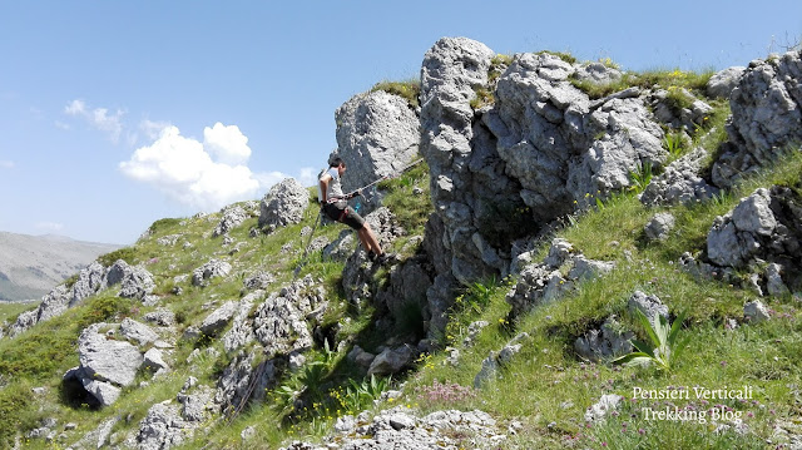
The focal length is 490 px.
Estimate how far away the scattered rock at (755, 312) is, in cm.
607.8
